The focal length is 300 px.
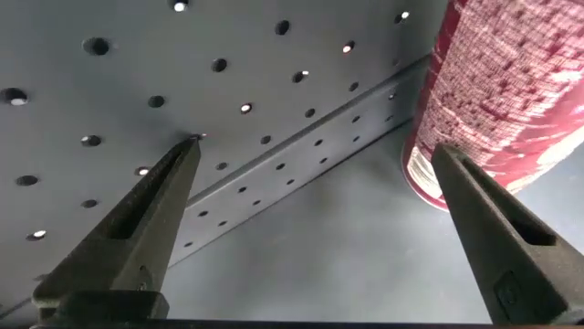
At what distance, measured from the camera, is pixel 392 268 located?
0.175 metres

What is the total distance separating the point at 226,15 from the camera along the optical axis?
8.8 centimetres

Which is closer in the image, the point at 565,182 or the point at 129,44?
the point at 129,44

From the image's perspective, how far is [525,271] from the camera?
0.074 meters

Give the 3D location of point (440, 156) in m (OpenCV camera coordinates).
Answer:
(0.061, -0.005, 0.122)

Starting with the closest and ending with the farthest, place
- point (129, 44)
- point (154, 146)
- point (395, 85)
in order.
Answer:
point (129, 44)
point (154, 146)
point (395, 85)

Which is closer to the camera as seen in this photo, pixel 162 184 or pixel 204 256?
pixel 162 184

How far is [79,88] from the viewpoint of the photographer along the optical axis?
0.083 m

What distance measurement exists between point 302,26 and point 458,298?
0.160 m

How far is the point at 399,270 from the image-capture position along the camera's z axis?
17.3 centimetres

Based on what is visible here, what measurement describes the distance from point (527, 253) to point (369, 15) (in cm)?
9.4

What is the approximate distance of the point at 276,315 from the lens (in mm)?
176

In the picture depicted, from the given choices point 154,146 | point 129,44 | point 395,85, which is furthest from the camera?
point 395,85

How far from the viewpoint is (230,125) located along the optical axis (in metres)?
0.124

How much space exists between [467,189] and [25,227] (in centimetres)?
16.3

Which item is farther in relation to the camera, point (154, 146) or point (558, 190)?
point (558, 190)

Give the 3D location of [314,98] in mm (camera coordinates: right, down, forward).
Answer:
(10, -32, 137)

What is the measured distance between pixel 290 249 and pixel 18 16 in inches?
6.34

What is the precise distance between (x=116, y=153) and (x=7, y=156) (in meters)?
0.029

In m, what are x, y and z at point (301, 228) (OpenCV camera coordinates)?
(0.006, 0.038, 0.192)

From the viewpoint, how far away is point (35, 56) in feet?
0.237

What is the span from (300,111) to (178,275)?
5.27 inches

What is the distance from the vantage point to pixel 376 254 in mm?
179
